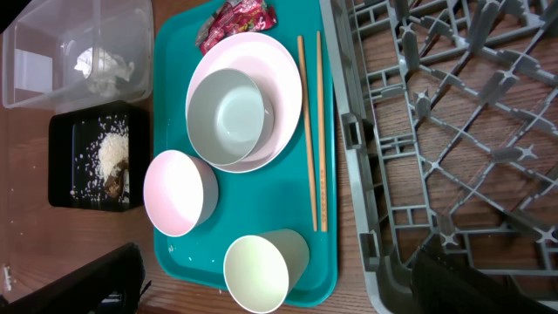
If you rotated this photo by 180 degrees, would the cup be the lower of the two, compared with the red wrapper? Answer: No
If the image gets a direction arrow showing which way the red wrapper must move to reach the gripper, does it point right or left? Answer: Right
